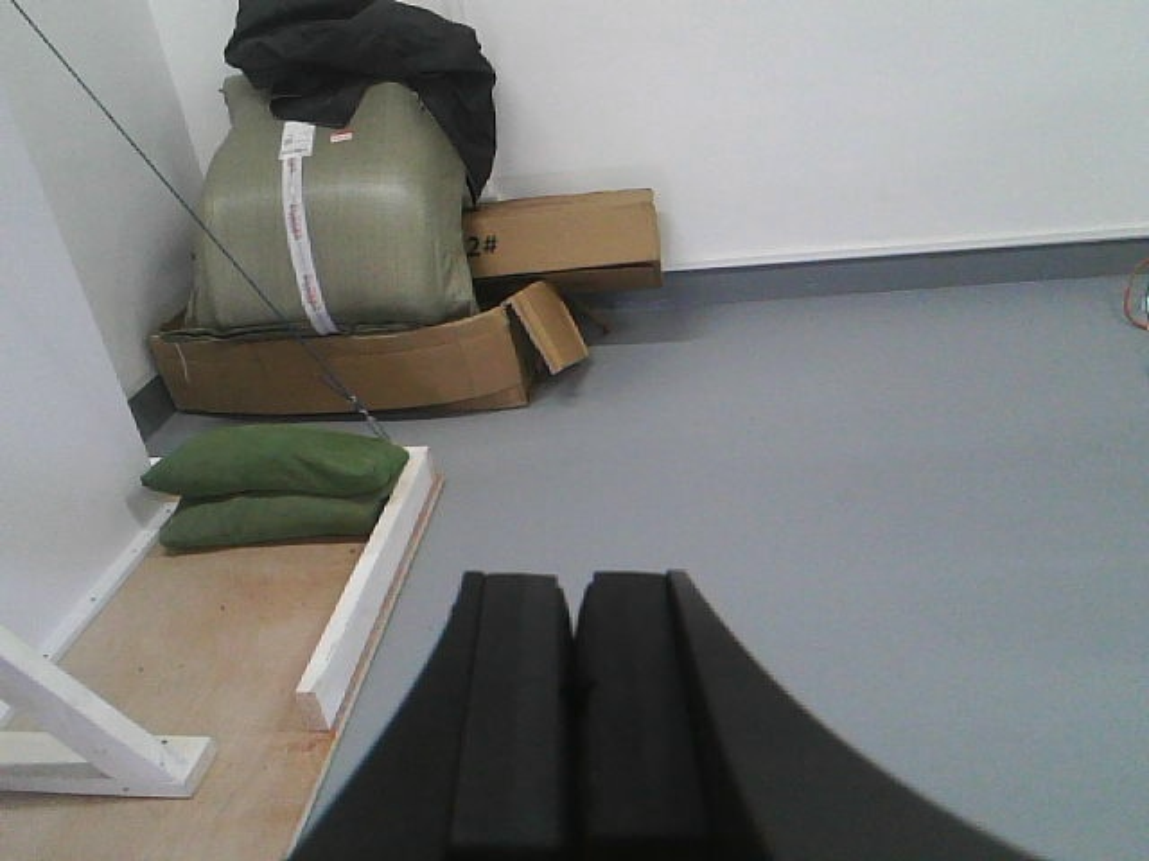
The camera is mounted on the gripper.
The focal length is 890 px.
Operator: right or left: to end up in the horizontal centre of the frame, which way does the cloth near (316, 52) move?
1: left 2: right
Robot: 2: right
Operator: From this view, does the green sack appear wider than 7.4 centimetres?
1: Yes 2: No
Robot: 1: Yes
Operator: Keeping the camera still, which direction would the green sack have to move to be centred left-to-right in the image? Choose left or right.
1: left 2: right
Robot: 2: right
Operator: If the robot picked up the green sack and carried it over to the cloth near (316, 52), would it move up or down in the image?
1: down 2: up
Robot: 2: up
